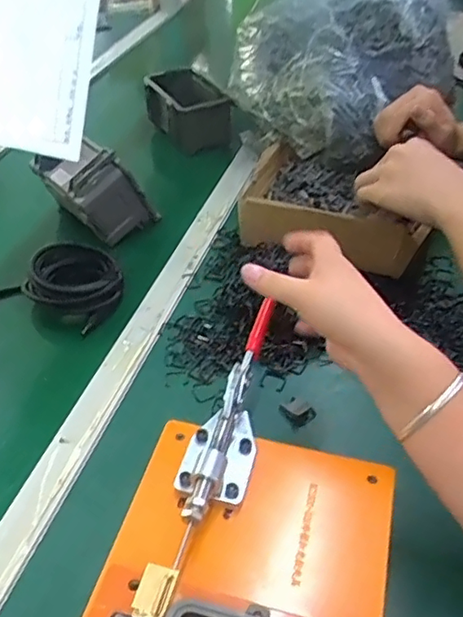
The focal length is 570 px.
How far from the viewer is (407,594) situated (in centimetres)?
42.2

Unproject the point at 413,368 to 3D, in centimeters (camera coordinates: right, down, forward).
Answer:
(12.5, 4.3, 40.1)

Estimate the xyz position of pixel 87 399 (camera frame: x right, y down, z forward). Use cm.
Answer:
(-14.6, 9.3, 56.7)

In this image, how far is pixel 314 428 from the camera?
56.2 centimetres

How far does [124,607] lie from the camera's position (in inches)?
12.37

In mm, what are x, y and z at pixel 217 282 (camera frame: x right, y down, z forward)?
(-18, -30, 712)

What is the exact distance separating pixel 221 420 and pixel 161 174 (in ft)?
2.360

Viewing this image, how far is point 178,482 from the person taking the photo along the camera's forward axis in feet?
1.302

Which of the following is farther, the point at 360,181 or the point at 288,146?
the point at 288,146

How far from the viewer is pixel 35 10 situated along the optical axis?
36.2cm

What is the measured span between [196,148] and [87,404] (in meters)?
0.562

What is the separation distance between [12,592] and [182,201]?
783mm

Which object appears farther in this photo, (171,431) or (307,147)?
(307,147)

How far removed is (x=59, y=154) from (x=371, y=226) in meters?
0.413

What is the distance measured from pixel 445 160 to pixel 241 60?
17.20 inches

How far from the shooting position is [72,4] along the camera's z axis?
1.187 ft

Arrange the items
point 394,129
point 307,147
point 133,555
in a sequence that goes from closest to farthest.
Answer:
1. point 133,555
2. point 394,129
3. point 307,147

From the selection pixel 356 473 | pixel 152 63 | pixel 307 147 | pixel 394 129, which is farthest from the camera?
pixel 152 63

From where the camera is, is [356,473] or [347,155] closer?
[356,473]

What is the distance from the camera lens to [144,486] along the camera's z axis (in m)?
0.417

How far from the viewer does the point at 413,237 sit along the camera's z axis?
0.712m

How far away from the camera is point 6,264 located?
3.448 feet
